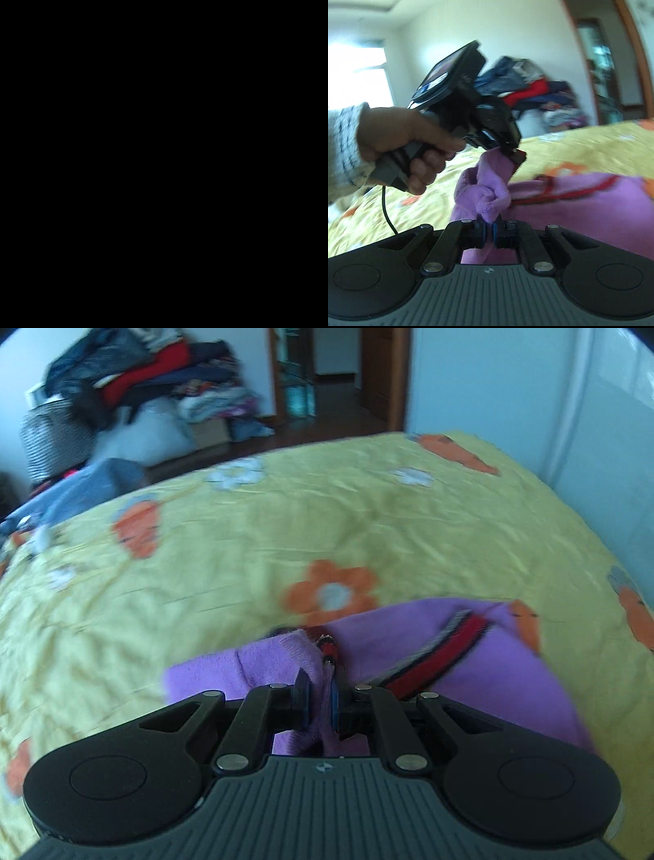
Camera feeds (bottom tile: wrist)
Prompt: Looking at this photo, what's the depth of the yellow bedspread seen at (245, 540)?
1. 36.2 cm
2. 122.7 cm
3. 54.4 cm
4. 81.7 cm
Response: 1

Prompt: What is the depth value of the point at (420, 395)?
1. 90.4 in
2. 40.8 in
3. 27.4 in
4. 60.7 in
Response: 2

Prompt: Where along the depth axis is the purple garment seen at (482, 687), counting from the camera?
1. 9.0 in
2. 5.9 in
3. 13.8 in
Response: 1

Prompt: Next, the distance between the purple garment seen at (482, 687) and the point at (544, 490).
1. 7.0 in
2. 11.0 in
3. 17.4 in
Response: 3

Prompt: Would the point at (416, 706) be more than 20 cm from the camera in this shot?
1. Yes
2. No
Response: 2

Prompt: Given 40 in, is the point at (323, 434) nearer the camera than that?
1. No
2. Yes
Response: 1

